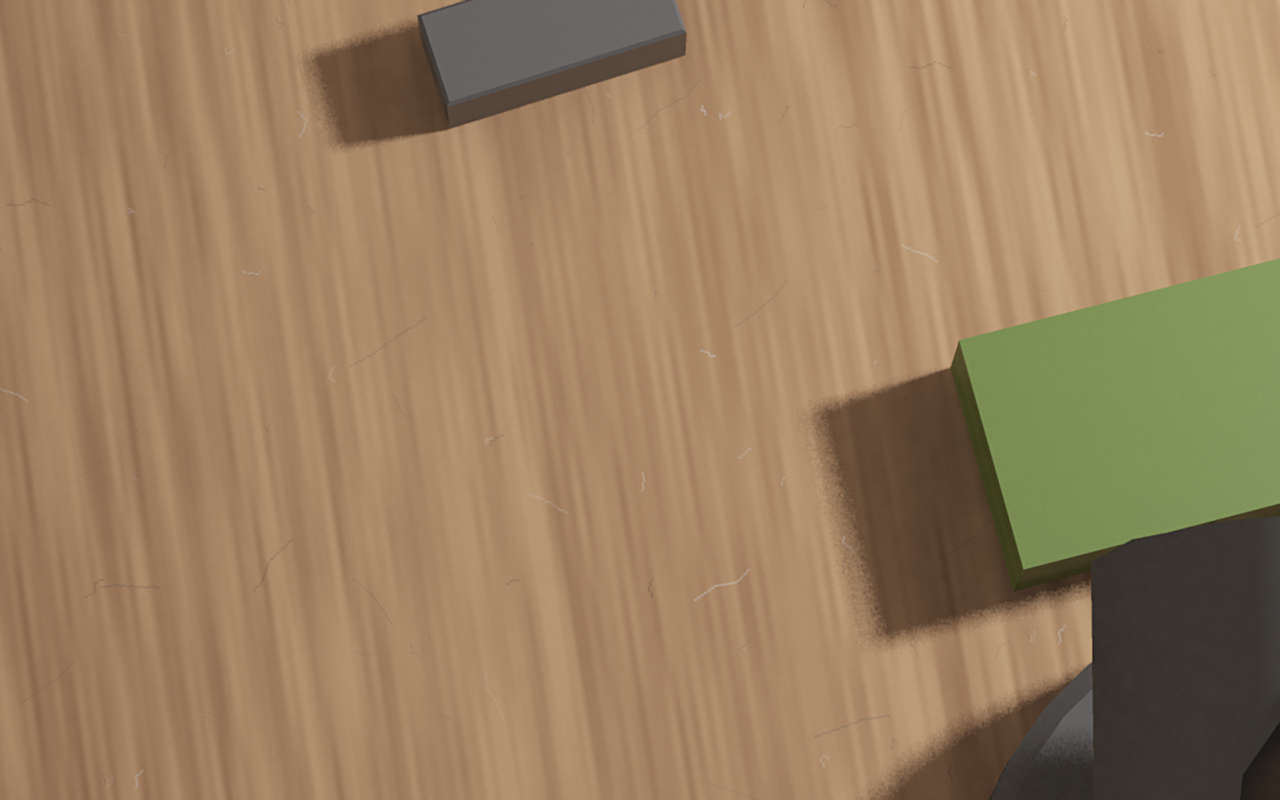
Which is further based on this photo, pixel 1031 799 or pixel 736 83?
pixel 736 83

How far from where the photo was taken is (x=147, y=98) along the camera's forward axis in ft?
3.332

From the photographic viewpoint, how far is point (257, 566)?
996 mm

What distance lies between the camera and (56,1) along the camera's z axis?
1.020m

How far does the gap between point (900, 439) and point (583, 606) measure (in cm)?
7.3

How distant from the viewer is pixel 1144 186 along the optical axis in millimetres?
1013

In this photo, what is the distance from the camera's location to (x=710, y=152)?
101.4 centimetres

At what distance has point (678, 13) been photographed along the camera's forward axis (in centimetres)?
100.1

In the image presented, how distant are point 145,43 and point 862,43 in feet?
0.485

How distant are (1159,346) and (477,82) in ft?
0.483

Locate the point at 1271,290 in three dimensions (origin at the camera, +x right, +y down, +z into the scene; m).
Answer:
(0.126, -0.022, 0.982)

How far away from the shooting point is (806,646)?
993mm

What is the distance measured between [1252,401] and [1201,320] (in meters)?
0.019

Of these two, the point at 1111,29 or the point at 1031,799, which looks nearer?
the point at 1031,799

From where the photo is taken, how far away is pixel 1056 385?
978mm

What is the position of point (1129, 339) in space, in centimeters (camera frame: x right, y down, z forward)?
(9.7, -1.2, 98.0)

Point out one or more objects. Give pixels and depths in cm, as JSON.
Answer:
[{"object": "block", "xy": [540, 49], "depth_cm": 99.9}]
